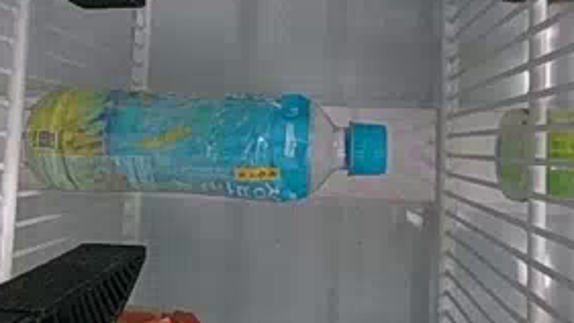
Q1. Would you mind estimating how wide the blue-capped bottle is? I need it in m. Roughly is fine. Just the number.
A1. 0.05

Q2. Could you tell me how long the blue-capped bottle is in the real world? I need it in m. Roughly is fine. Just the number.
A2. 0.20

